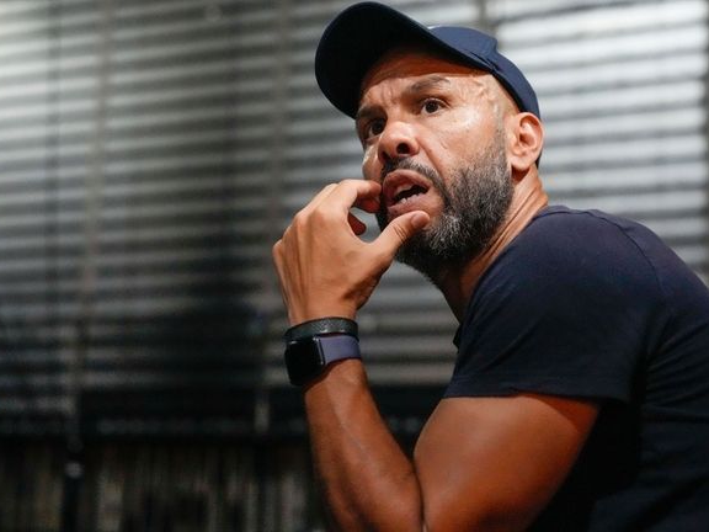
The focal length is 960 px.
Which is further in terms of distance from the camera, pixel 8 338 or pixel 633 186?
pixel 8 338

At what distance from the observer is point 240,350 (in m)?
3.29

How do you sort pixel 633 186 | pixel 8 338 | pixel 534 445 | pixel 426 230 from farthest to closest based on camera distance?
pixel 8 338
pixel 633 186
pixel 426 230
pixel 534 445

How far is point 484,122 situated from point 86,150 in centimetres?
236

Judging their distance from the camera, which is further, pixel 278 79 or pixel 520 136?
pixel 278 79

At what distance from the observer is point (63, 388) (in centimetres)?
343

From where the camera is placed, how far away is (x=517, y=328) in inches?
48.5

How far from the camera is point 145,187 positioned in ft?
11.6

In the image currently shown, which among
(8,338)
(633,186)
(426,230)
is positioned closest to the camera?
(426,230)

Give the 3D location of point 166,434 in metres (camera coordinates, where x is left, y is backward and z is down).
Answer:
(0.65, -3.30, 0.58)

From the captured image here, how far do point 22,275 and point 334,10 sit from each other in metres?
1.51

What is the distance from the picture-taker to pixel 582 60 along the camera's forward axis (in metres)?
3.08

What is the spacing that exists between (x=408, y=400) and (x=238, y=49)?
1448mm

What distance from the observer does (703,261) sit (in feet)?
9.32

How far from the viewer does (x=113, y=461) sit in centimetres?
338

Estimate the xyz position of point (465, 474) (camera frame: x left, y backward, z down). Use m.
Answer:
(-0.14, -1.19, 0.26)

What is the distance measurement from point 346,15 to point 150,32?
219cm

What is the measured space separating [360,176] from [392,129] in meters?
1.71

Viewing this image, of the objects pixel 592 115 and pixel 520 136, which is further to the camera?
pixel 592 115

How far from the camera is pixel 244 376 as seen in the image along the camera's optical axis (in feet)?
10.7

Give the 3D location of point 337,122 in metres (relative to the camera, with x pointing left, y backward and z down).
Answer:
(0.06, -3.36, -0.50)

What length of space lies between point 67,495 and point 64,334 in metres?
0.57

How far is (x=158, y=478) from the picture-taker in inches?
131
